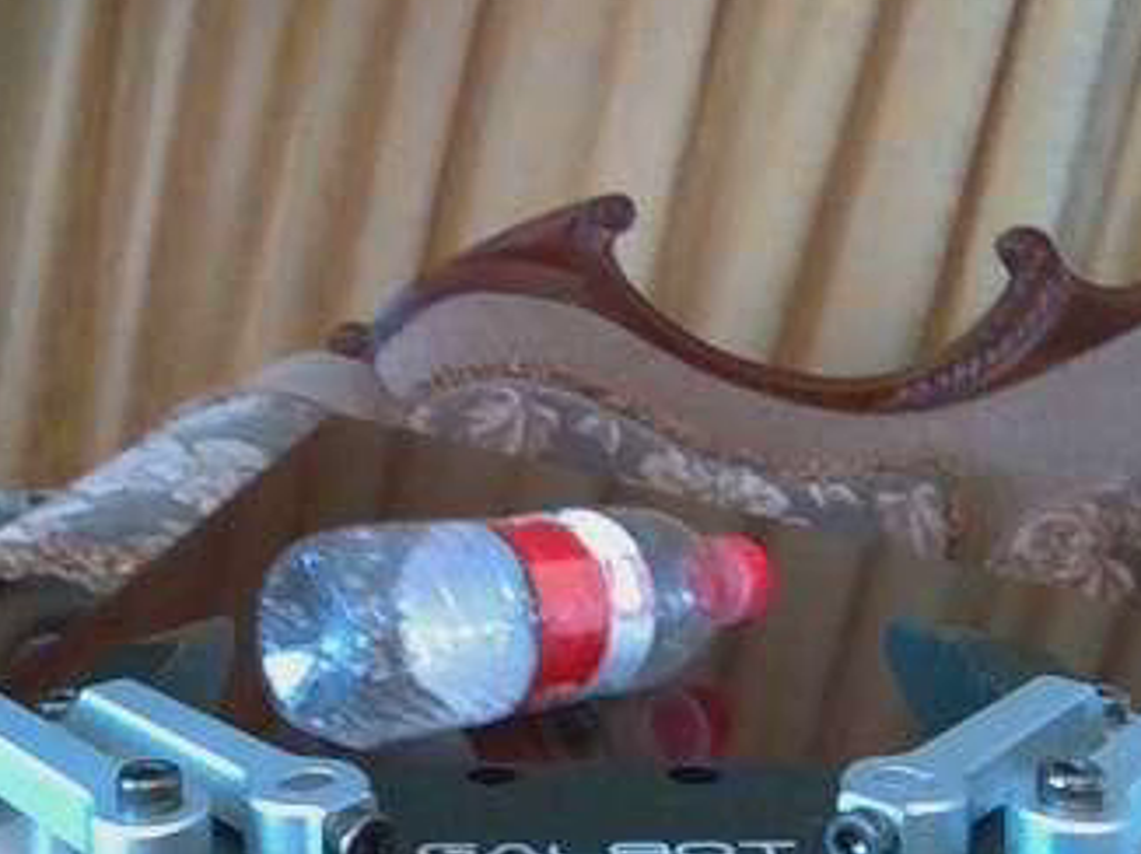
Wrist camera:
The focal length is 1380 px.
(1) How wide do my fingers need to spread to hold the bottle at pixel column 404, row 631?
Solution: roughly 0.059 m
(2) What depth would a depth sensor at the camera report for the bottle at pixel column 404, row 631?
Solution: roughly 0.387 m
